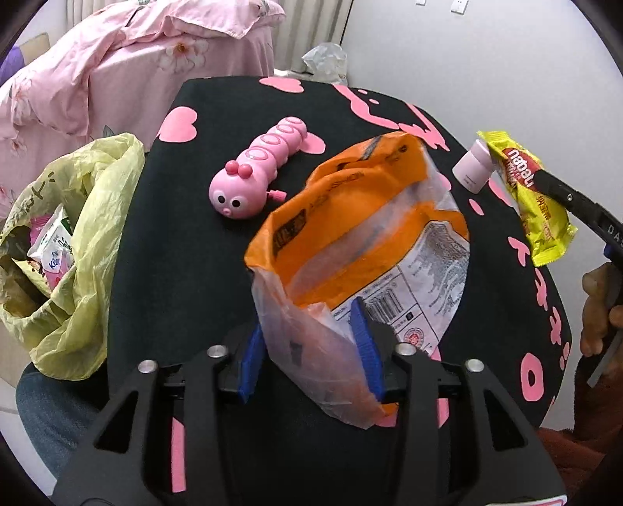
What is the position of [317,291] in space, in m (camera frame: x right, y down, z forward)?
(0.004, 0.022, 0.121)

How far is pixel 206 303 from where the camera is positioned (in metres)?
0.120

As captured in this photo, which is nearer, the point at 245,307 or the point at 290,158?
the point at 245,307

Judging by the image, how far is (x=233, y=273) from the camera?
0.135 meters

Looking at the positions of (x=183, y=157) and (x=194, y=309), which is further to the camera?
(x=183, y=157)

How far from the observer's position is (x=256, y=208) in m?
0.144

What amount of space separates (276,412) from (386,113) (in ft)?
1.413

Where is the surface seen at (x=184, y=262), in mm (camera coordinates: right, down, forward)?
(-74, 8, 129)

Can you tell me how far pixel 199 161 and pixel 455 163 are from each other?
1.195ft

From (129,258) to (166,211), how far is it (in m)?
0.044

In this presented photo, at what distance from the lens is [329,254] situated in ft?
0.399

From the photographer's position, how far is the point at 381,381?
6.5 centimetres

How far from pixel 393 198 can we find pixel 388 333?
80 millimetres

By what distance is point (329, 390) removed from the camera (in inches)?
3.81

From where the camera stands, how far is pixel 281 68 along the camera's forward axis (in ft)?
5.632

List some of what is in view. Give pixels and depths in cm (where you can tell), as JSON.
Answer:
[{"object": "pink caterpillar toy", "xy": [261, 171], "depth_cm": 15.2}, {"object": "black table", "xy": [187, 241], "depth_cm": 13.7}, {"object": "yellow trash bag", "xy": [78, 249]}]

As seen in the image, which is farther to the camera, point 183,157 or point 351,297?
point 183,157

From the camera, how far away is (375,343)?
82 mm
